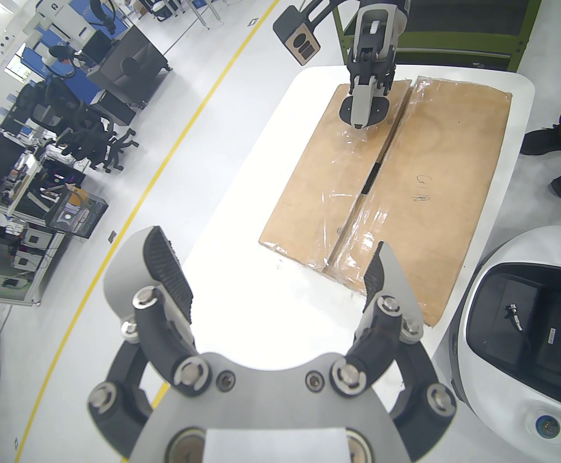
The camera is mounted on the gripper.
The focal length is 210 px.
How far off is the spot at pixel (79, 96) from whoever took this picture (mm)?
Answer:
2923 mm
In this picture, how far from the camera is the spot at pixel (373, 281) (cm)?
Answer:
10.4 cm
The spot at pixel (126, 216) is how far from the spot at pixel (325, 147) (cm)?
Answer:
245.9 cm
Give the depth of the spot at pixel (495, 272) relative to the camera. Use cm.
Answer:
55.9 cm
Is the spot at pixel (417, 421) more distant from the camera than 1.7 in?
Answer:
yes
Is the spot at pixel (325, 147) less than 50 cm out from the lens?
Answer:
yes
